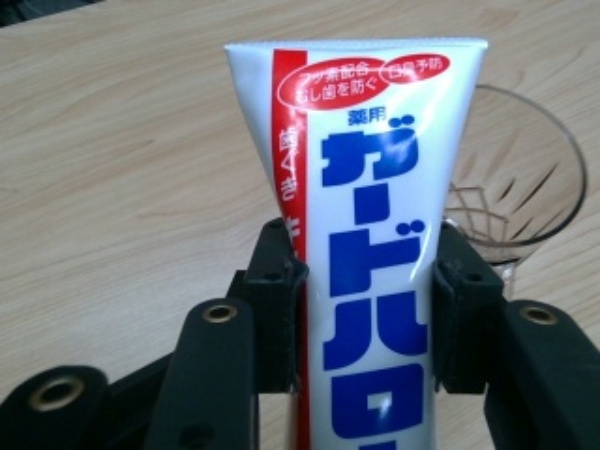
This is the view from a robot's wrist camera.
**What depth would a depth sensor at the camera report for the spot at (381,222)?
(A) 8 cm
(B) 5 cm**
(A)

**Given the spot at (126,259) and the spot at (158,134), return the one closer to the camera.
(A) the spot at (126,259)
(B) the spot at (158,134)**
(A)

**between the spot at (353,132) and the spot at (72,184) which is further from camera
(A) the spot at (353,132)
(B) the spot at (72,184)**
(B)

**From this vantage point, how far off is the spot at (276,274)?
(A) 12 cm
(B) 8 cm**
(B)

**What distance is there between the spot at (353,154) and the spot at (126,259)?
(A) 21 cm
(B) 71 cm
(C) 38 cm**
(A)

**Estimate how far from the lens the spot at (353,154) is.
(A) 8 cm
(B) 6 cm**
(A)

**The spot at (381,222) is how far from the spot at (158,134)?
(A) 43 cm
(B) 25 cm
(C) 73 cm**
(B)

